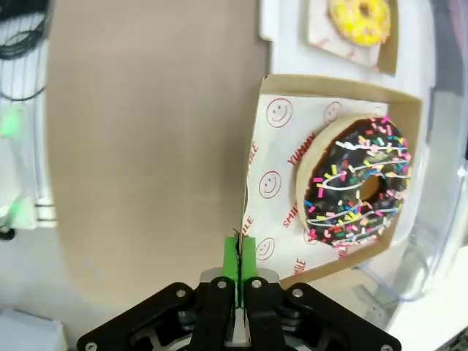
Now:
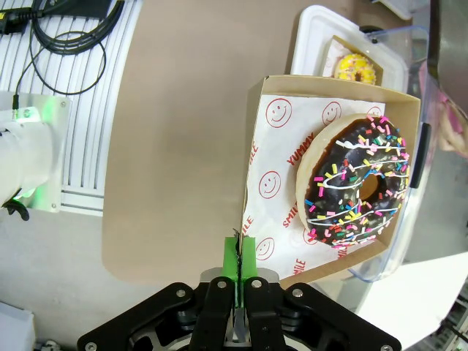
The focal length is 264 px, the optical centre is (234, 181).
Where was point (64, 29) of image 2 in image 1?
[12, 33]
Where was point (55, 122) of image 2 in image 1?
[16, 133]
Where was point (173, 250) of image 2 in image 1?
[145, 269]
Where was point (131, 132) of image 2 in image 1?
[65, 131]
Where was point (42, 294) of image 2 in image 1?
[69, 304]
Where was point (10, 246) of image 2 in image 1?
[30, 259]
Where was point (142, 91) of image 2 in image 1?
[71, 77]
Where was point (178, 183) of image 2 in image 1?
[132, 187]
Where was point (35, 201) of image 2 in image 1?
[12, 220]
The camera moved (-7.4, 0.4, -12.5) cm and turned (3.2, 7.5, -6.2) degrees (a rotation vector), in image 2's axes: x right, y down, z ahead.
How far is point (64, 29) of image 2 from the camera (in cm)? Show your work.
Match in image 1: (12, 33)
Lens distortion: too large to triangulate
Estimated depth ≈ 39.3 cm
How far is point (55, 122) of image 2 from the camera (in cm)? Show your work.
Match in image 1: (16, 133)
Lens distortion: too large to triangulate
Estimated depth ≈ 42.8 cm
